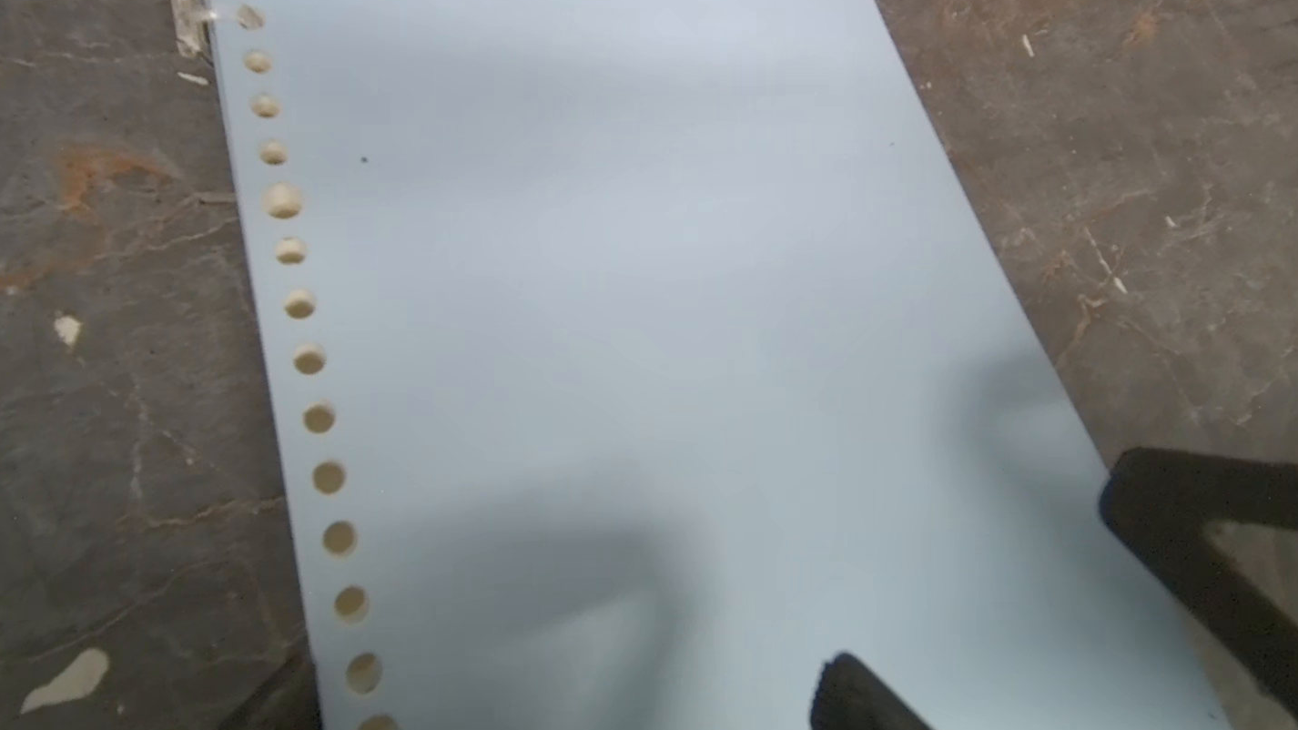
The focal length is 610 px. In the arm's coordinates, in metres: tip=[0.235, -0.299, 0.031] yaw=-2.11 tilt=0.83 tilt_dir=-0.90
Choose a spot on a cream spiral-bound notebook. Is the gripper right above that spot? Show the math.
Cream spiral-bound notebook: at (682, 437)
Going straight down, the gripper lands at: (547, 655)
Gap right in the image ≈ 0.027 m
Gap up in the image ≈ 0.036 m
Image right, in the arm's axes = (cos(yaw), sin(yaw)) = (cos(-2.11), sin(-2.11)) = (-0.513, -0.858)
Image up, in the arm's axes = (-sin(yaw), cos(yaw)) = (0.858, -0.513)
Move = gap right · image right + gap up · image up = 0.027 · (-0.513, -0.858) + 0.036 · (0.858, -0.513) = (0.017, -0.042) m
Target = tip + move = (0.235, -0.299) + (0.017, -0.042) = (0.252, -0.341) m
Distance to move = √(0.017² + (-0.042)²) = 0.045 m
Lined up (within 0.02 m)? 0.045 ≥ 0.02, so no
